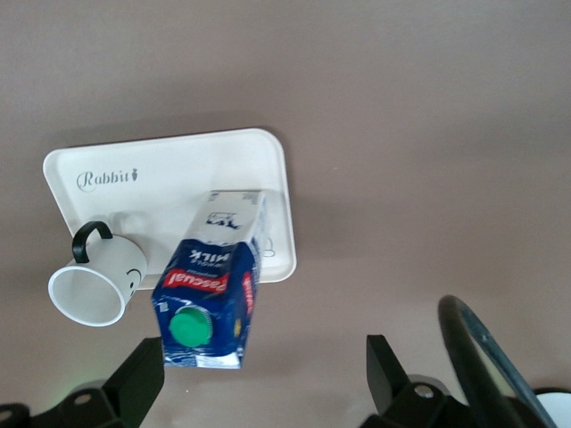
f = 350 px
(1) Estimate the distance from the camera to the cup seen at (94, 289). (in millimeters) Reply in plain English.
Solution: Depth: 477 mm.
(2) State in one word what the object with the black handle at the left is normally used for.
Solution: drinking
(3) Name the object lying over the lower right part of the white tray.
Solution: a blue and white carton
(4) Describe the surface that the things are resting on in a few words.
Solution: a plain, smooth greyish-brown surface
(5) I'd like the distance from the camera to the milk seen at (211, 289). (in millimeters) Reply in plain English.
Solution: Roughly 296 mm from the viewpoint.
